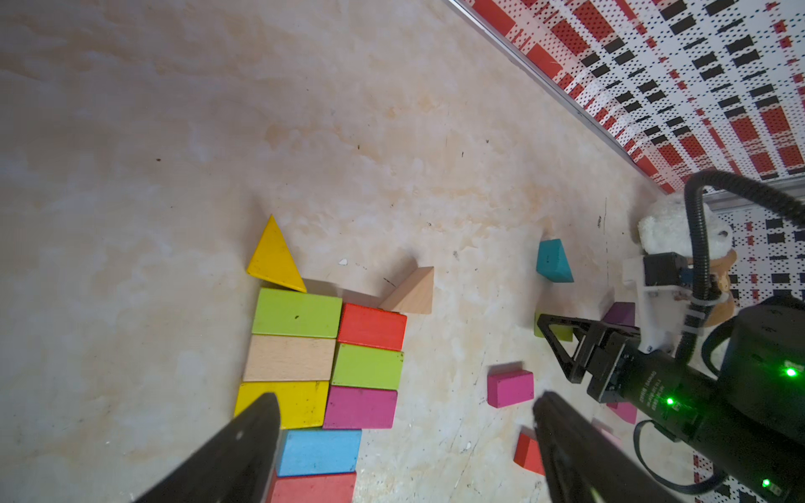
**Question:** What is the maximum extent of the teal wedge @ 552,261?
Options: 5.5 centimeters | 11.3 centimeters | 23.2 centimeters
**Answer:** 5.5 centimeters

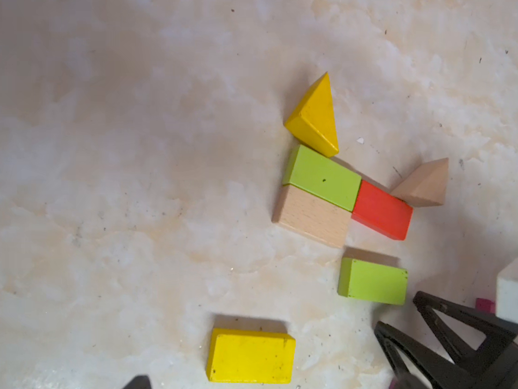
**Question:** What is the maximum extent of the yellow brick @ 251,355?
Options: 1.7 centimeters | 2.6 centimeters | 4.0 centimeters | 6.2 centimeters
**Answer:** 6.2 centimeters

